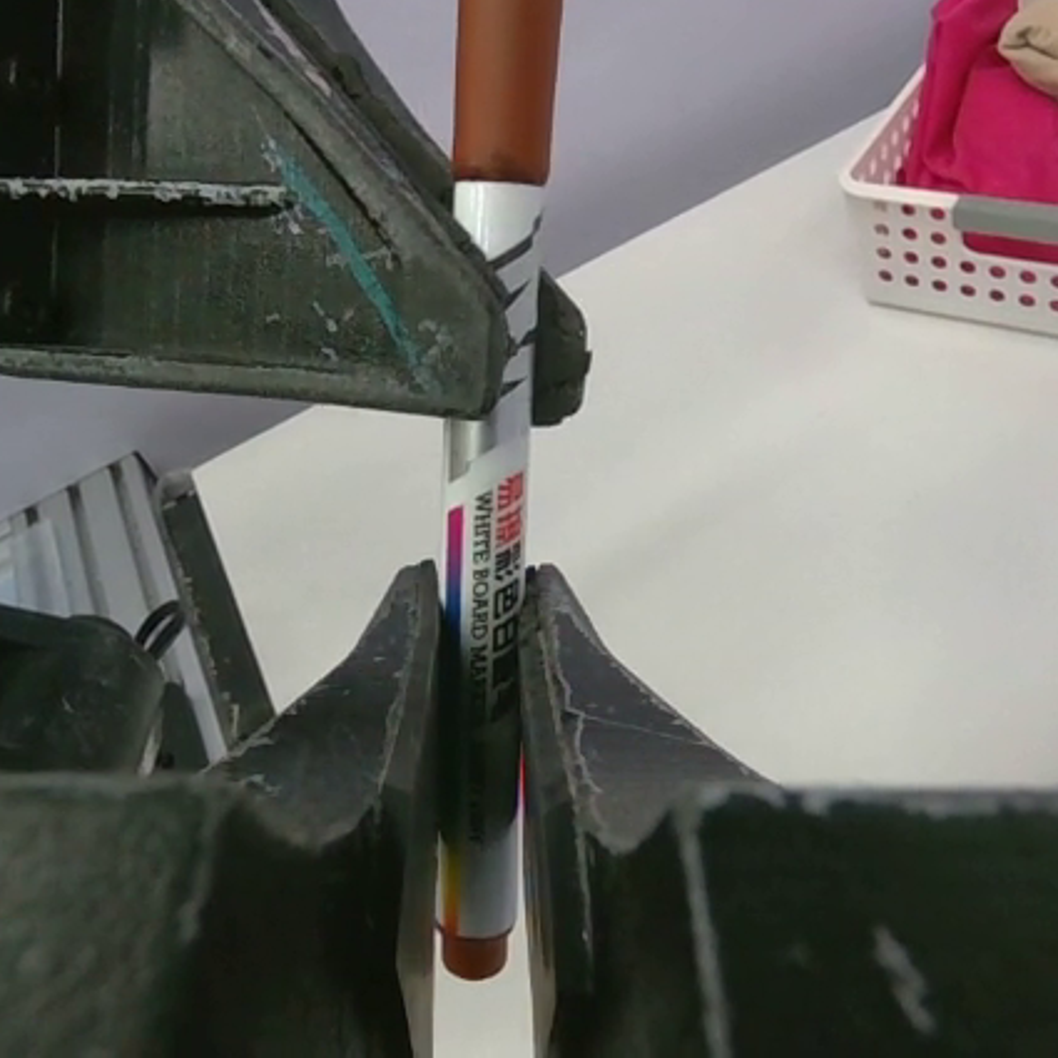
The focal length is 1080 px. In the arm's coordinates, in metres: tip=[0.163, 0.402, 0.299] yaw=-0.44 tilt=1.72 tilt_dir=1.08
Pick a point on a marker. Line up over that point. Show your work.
Marker: pixel (481, 922)
Spot straight below the gripper: (483, 584)
Error right in the picture ≈ -0.004 m
Error up in the picture ≈ -0.041 m
Picture right, in the arm's axes = (cos(yaw), sin(yaw)) = (cos(-0.44), sin(-0.44)) = (0.905, -0.426)
Picture up, in the arm's axes = (-sin(yaw), cos(yaw)) = (0.426, 0.905)
Move = error right × picture right + error up × picture up = -0.004 × (0.905, -0.426) + (-0.041) × (0.426, 0.905) = (-0.021, -0.035) m
New position = tip + move = (0.163, 0.402) + (-0.021, -0.035) = (0.142, 0.367) m
Length of the move = √((-0.021)² + (-0.035)²) = 0.041 m
Already lined up (within 0.02 m)? 0.041 ≥ 0.02, so no
